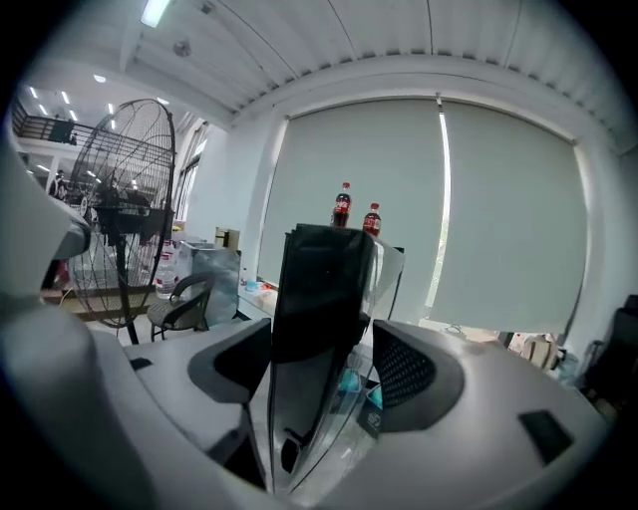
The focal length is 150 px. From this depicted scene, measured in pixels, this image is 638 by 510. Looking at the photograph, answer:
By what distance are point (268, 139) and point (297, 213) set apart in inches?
39.46

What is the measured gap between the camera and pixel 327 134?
134.9 centimetres

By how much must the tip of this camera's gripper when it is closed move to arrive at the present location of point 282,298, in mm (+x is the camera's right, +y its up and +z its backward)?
(-17, 23, 17)

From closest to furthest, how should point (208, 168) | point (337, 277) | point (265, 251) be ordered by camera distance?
point (337, 277) < point (265, 251) < point (208, 168)

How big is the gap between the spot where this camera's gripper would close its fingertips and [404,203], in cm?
120.0

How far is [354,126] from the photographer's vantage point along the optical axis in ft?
3.990

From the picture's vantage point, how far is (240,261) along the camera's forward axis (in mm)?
1541

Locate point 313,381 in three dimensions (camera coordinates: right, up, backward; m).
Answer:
(-0.006, -0.099, -0.093)

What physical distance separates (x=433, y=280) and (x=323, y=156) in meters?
1.457

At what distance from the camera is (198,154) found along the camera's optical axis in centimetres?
324.6

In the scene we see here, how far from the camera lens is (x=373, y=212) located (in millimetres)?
511

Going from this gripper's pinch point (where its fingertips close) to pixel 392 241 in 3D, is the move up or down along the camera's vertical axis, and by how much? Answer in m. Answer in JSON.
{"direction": "up", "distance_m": 0.115}

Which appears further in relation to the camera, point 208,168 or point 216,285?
point 208,168

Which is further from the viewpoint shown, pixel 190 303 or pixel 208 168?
pixel 208 168

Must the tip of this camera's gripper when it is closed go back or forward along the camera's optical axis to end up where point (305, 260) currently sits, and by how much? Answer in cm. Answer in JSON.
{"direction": "back", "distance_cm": 2.1}

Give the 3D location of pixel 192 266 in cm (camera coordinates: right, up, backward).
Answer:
(-113.1, -14.8, -108.5)

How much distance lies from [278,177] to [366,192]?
104.1 centimetres

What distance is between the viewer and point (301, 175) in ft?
4.839

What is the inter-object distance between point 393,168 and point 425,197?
0.347 metres

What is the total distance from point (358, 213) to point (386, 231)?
0.271 meters

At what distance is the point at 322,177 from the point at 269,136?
0.904 m

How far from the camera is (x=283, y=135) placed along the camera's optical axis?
1.633 metres

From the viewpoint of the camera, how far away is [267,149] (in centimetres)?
151.5

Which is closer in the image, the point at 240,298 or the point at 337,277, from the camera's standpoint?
the point at 337,277

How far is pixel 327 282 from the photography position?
0.278 ft

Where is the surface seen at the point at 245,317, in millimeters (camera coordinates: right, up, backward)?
(-868, -775, -1535)

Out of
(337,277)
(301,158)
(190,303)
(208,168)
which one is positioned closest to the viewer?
(337,277)
